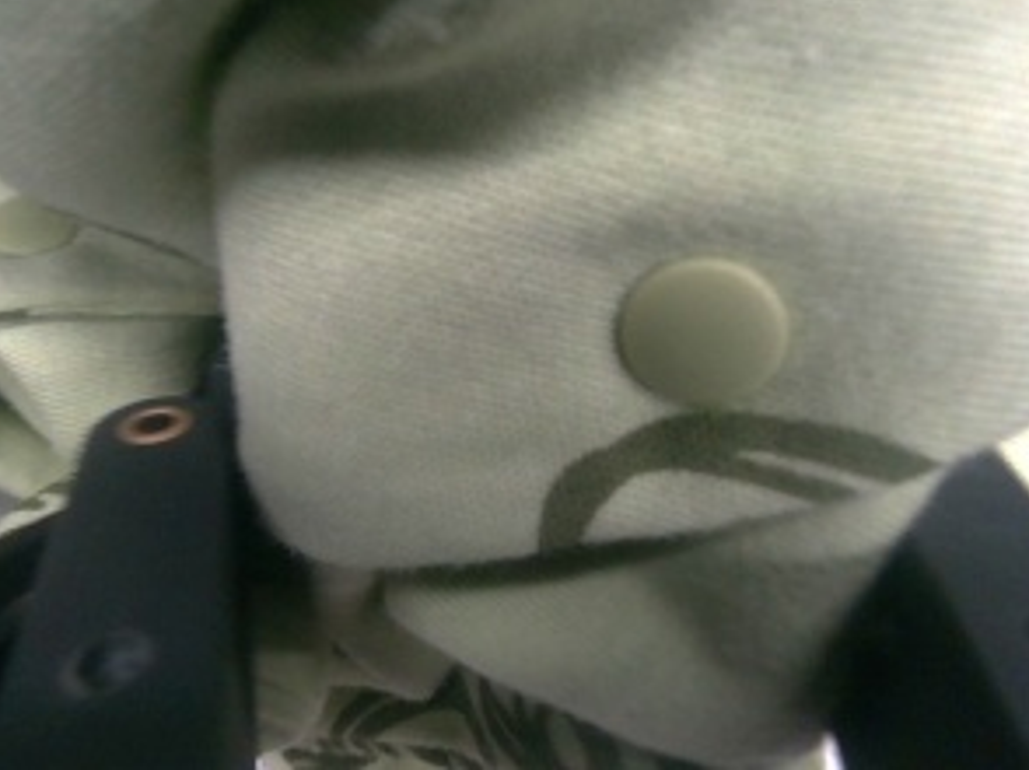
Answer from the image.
Between the green cloth at (x=621, y=334) and the round snap button at (x=701, y=330), how far is it? Give it in cm.
=> about 0.6cm
I'm curious how wide the round snap button is. Give it in cm.
=> about 1.3cm
Give me the depth of the round snap button. Give it in cm.
=> about 5.6cm
Distance of the green cloth from the lens? Give it in cm.
=> about 5.7cm
